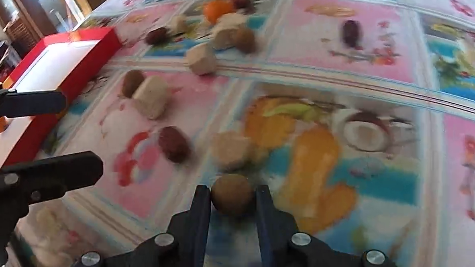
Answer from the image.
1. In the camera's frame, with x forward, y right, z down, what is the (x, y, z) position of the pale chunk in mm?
(136, 1, 12)
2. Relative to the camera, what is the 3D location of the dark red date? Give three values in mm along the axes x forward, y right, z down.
(147, -35, 9)
